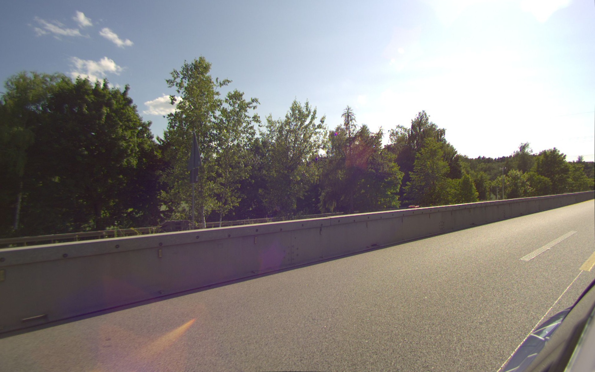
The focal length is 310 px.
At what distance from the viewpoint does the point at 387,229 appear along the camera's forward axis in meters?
7.39

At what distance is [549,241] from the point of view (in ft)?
25.9

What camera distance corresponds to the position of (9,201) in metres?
22.5

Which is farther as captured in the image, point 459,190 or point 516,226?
point 459,190

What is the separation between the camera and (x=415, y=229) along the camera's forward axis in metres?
8.23

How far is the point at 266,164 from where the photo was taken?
1396 centimetres

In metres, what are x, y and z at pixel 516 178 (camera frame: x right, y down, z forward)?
(29.17, -0.50, 40.18)

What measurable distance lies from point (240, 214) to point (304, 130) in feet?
64.2

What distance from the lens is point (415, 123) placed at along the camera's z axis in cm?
5810

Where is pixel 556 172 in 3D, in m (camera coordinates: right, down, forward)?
(39.31, -1.42, 46.00)

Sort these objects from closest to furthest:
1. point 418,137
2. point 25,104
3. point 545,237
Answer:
point 545,237, point 25,104, point 418,137

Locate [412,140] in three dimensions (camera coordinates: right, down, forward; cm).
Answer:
(2207, -751, 5679)

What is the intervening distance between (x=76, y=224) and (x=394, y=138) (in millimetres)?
46459

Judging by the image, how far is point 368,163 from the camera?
56.4 feet

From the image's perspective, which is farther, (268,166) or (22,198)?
(22,198)

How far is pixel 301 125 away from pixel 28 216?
78.4 ft

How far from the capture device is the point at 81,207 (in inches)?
927

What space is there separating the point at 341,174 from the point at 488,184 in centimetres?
7243

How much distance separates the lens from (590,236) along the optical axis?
8.61 meters

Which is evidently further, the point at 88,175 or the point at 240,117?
the point at 88,175

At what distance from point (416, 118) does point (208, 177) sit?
55531 mm

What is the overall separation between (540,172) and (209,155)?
2185 inches

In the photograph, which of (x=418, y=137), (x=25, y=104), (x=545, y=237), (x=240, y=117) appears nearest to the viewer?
(x=545, y=237)
